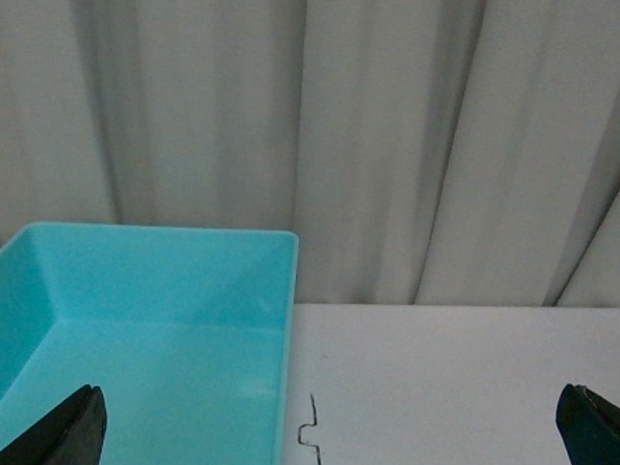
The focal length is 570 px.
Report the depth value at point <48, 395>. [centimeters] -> About 44 cm.
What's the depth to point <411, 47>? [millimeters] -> About 443 mm.
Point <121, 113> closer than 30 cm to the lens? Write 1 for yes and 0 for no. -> 0
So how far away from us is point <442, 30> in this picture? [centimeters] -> About 45 cm.
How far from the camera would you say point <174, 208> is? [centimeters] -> About 51 cm.
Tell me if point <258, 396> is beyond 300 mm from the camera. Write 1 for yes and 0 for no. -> 1
